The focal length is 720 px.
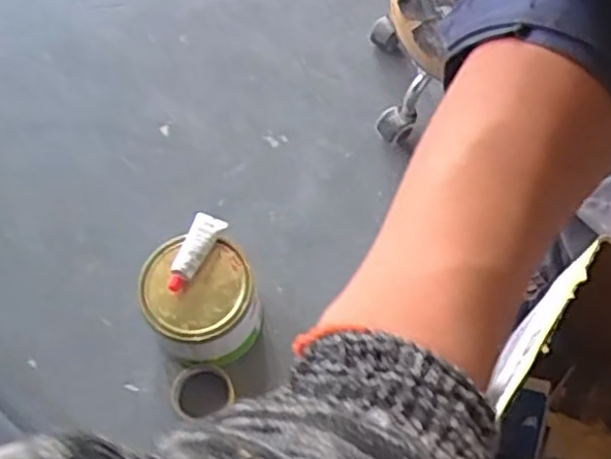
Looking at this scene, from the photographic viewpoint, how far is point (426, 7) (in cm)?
112.7

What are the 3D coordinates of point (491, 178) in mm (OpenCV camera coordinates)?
(65, -18, 250)

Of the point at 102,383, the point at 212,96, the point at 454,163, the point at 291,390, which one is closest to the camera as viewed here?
the point at 291,390

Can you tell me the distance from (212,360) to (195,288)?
0.430ft

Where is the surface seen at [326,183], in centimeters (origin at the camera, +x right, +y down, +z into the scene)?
(3.6, -7.8, 121.7)

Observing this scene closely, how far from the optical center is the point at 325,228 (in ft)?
3.818

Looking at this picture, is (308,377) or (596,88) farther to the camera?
(596,88)

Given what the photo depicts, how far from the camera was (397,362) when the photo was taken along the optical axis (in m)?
0.201

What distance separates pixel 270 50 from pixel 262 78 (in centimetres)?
6.5

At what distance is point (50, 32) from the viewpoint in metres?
1.394

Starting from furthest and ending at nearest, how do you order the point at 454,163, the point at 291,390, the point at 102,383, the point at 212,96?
the point at 212,96 → the point at 102,383 → the point at 454,163 → the point at 291,390

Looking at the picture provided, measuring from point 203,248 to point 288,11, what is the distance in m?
0.620

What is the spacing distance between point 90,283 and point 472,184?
101.5cm

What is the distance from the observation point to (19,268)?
1172 millimetres

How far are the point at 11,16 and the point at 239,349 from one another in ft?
2.812

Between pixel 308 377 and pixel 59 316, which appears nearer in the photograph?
pixel 308 377

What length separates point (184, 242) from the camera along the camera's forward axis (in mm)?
1018

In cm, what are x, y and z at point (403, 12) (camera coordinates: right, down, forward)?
(15.0, -33.3, 110.9)

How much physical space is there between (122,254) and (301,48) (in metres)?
0.522

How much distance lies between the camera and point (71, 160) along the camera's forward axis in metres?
1.277

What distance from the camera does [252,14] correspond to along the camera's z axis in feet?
4.641

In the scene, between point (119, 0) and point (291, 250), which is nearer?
point (291, 250)

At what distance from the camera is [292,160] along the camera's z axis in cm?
123.3
